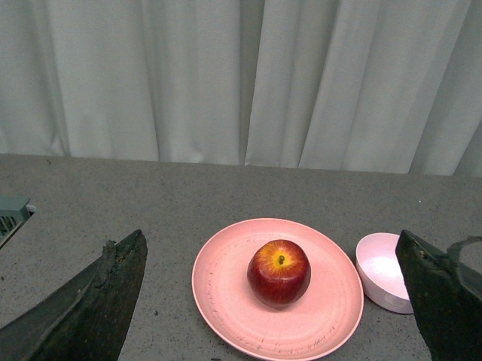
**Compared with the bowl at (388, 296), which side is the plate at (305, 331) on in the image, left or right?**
left

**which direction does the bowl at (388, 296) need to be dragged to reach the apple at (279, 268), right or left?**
left

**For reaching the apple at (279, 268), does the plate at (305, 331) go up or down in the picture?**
up

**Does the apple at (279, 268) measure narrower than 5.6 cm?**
no

